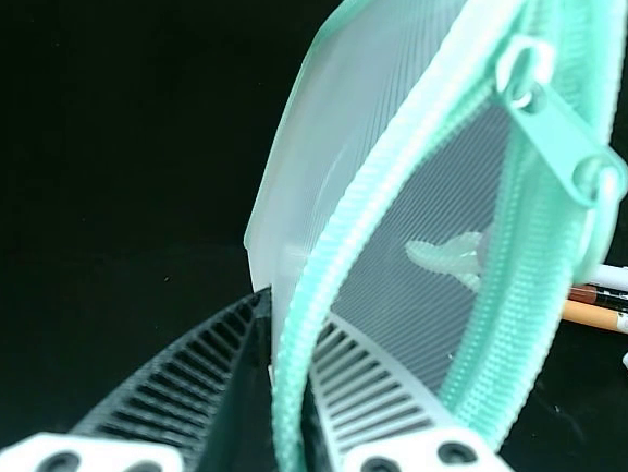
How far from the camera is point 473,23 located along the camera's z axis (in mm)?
80

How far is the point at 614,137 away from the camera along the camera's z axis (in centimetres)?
25.4

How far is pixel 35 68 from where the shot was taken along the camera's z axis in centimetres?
26.7

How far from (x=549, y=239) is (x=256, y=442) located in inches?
8.50

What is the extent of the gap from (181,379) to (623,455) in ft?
0.847

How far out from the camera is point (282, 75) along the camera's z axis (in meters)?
0.262

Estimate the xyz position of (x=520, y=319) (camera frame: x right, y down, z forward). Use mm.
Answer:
(39, 16, 95)

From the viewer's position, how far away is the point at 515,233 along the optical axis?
0.096 meters

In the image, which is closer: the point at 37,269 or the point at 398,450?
the point at 398,450

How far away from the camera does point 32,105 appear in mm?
268

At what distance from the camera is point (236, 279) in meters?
0.266

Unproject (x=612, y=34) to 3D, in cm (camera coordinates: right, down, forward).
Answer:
(5.1, -3.4, 8.4)

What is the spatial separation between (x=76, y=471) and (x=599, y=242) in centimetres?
9.3

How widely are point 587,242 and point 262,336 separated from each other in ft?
0.244

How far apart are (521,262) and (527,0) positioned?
1.81 inches

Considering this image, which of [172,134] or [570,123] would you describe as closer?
[570,123]

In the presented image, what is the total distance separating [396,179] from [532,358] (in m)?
0.045

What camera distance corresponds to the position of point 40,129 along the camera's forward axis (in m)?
0.268

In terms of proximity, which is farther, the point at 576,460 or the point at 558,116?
the point at 576,460

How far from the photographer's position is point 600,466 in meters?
0.259

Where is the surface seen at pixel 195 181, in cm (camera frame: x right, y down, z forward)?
(-6.4, -2.9, 26.6)
